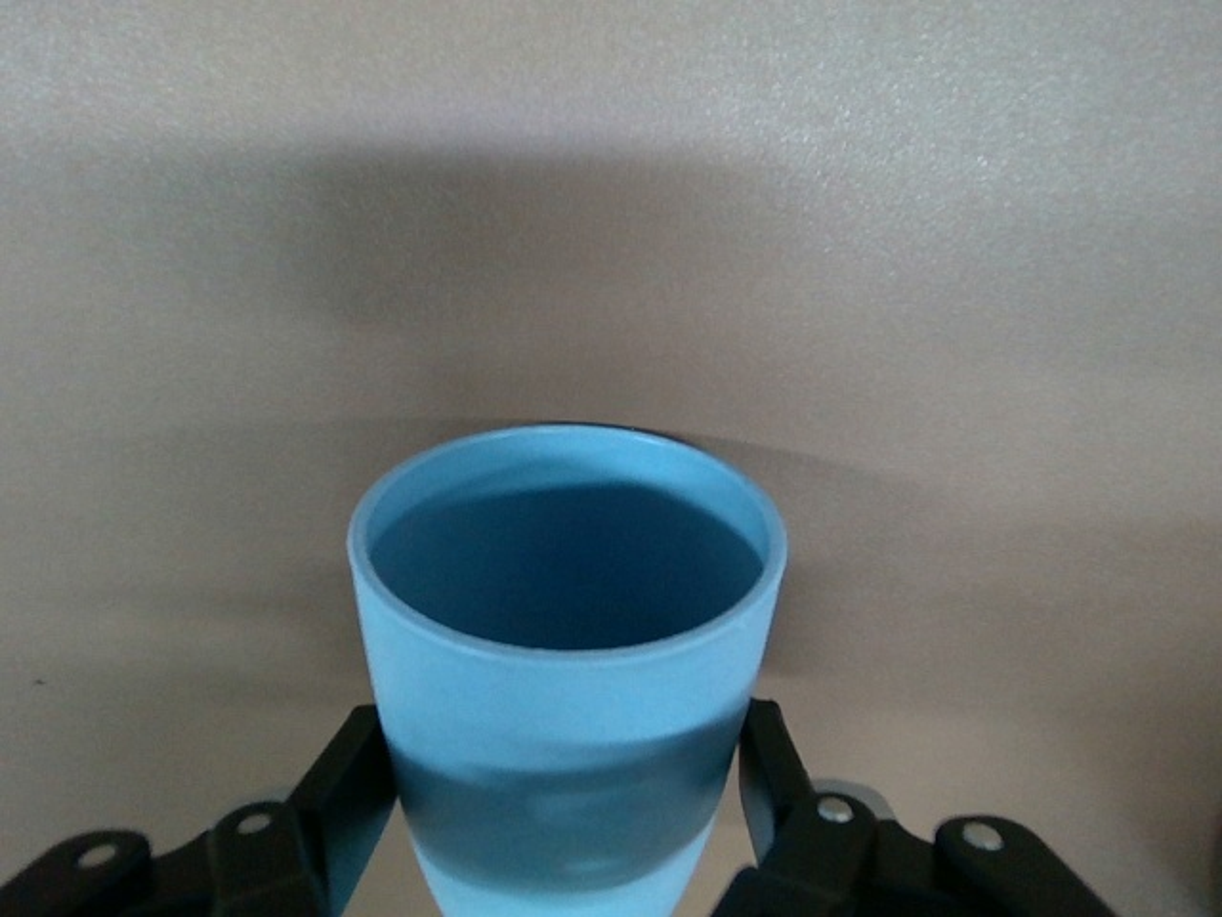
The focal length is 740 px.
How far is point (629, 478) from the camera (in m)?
0.165
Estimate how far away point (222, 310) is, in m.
0.163
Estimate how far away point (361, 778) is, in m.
0.137
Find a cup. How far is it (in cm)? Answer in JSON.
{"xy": [566, 581], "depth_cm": 17.5}
